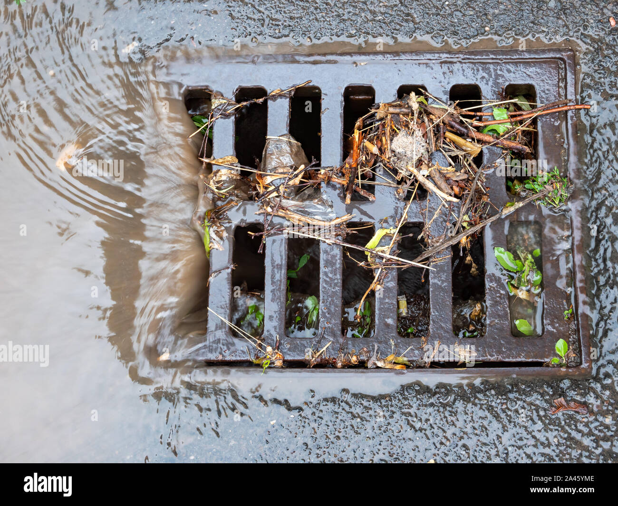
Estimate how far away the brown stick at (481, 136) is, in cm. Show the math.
Endpoints: (442, 120), (529, 152)
Actual span ≈ 9.3 cm
Span in pixels = √((529 - 442)² + (152 - 120)²) = 93 px
Focal length ≈ 950 px
Distance = focal length × actual span / span in pixels = 950 × 9.3 / 93 = 95.0 cm
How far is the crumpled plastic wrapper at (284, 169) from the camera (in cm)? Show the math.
Endpoints: (285, 134), (285, 196)
Actual span ≈ 6.3 cm
Span in pixels = 196 - 134 = 62 px
Distance = focal length × actual span / span in pixels = 950 × 6.3 / 62 = 96.5 cm
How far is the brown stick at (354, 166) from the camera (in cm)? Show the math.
Endpoints: (358, 130), (347, 204)
Actual span ≈ 7.6 cm
Span in pixels = √((358 - 347)² + (204 - 130)²) = 75 px
Distance = focal length × actual span / span in pixels = 950 × 7.6 / 75 = 96.3 cm
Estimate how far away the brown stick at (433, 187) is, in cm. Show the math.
Endpoints: (407, 167), (455, 202)
Actual span ≈ 5.9 cm
Span in pixels = √((455 - 407)² + (202 - 167)²) = 59 px
Distance = focal length × actual span / span in pixels = 950 × 5.9 / 59 = 95.0 cm
